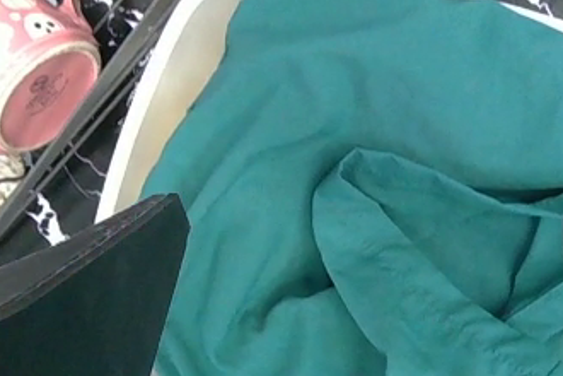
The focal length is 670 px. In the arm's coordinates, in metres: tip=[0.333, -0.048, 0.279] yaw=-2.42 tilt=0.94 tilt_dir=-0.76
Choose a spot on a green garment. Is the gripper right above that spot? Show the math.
Green garment: pixel (386, 152)
Where the gripper would land: (414, 195)
Error right in the picture ~ -0.012 m
Error up in the picture ~ 0.018 m
Picture right, in the arm's axes = (cos(yaw), sin(yaw)) = (cos(-2.42), sin(-2.42)) = (-0.751, -0.661)
Picture up, in the arm's axes = (-sin(yaw), cos(yaw)) = (0.661, -0.751)
Move = error right * picture right + error up * picture up = -0.012 * (-0.751, -0.661) + 0.018 * (0.661, -0.751) = (0.021, -0.006) m
New position = tip + move = (0.333, -0.048) + (0.021, -0.006) = (0.354, -0.054) m
Length of the move = sqrt(0.021**2 + (-0.006)**2) = 0.022 m
Lined up (within 0.02 m)? 0.022 >= 0.02, so no
